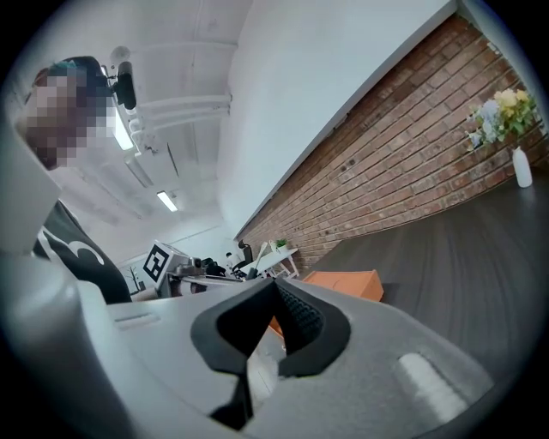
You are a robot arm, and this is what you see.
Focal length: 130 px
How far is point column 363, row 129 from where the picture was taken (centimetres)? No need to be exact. 52 centimetres.
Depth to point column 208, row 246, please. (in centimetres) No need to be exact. 407 centimetres.
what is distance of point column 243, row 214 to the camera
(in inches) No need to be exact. 89 inches.
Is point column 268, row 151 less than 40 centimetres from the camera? Nope.
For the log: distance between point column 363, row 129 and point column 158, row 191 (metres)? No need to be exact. 3.78 metres.
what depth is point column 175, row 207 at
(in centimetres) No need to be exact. 308 centimetres.
